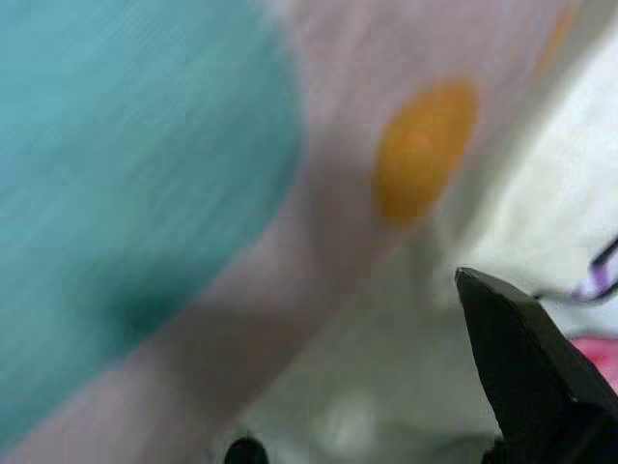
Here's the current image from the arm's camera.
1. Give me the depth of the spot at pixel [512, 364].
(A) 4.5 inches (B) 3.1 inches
B
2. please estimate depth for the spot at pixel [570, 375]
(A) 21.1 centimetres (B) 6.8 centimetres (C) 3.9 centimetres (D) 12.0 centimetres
B
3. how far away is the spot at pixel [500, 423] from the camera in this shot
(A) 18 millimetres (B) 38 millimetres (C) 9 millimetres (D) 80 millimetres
D
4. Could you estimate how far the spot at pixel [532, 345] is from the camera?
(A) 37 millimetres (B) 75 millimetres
B
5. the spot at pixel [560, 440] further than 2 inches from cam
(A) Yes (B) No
A
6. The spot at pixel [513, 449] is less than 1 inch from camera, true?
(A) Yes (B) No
B
